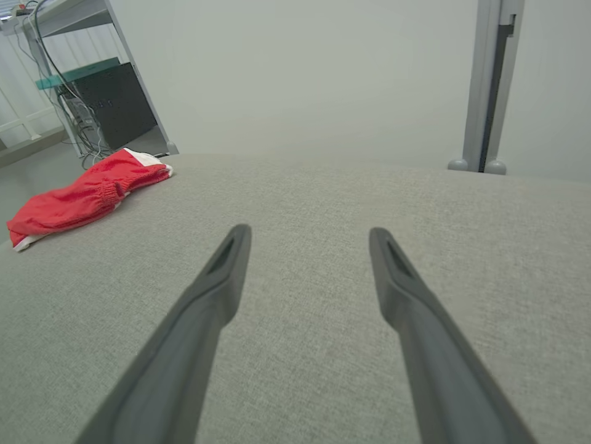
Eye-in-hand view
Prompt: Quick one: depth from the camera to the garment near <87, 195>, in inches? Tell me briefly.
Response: Somewhere near 16.1 inches.

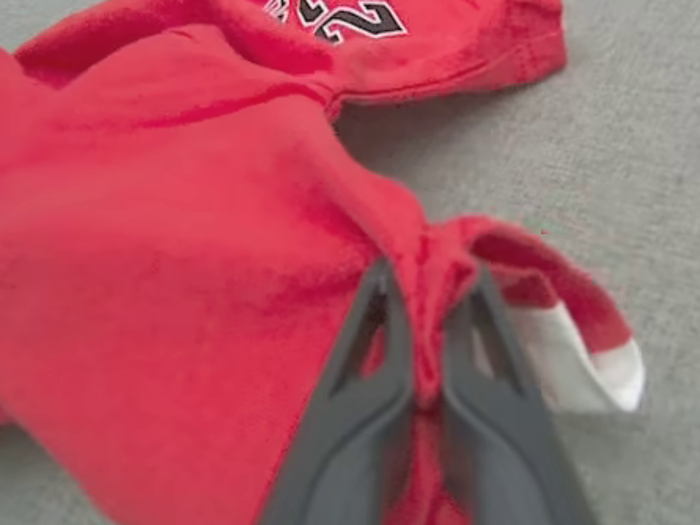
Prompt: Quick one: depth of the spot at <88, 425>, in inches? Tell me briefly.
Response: Somewhere near 5.5 inches.

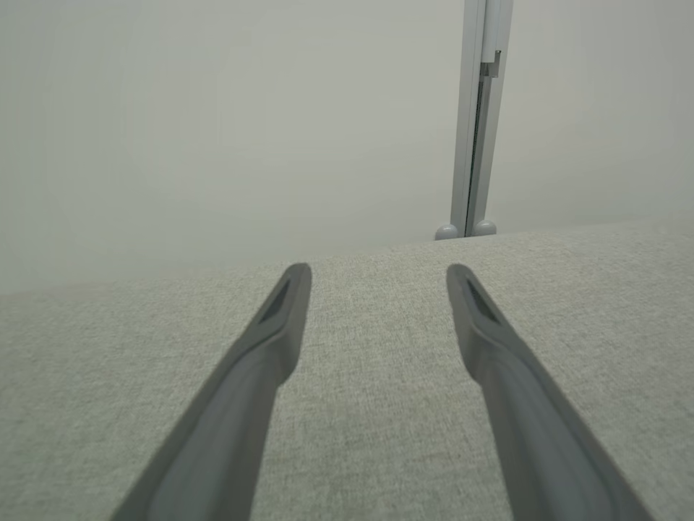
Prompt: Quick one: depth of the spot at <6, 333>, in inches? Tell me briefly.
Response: Somewhere near 8.8 inches.

